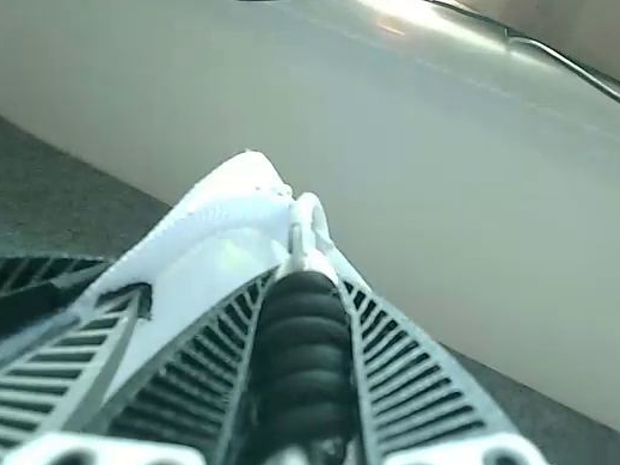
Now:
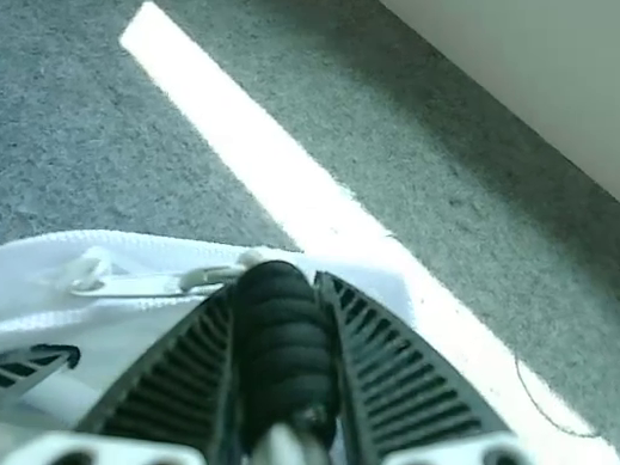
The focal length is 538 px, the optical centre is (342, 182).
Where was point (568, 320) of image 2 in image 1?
out of view
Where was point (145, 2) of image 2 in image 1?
out of view
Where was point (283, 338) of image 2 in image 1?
on the gripper
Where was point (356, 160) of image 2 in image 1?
hidden
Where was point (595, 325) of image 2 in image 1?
out of view
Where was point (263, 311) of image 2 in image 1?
on the gripper
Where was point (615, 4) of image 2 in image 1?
[482, 231]
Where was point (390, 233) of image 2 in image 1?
out of view
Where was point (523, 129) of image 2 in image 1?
hidden
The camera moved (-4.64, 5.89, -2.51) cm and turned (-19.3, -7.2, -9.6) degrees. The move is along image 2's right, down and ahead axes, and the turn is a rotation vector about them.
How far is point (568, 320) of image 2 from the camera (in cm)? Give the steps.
Match in image 1: out of view, so can't triangulate
Estimated depth ~ 39.8 cm
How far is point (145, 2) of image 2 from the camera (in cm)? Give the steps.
Match in image 1: out of view, so can't triangulate
Estimated depth ~ 47.5 cm
